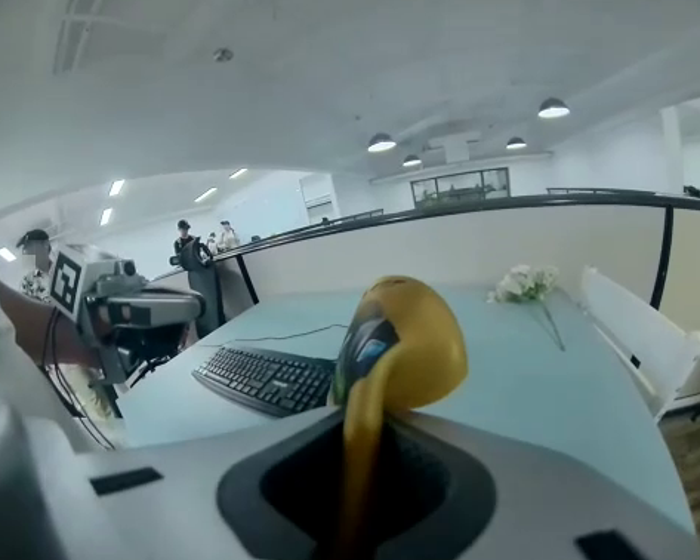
which nearer the point at [239, 191] vs the point at [441, 208]:
The point at [441, 208]
the point at [497, 203] camera distance:
2.0ft
the point at [301, 104] depth:
10.3ft
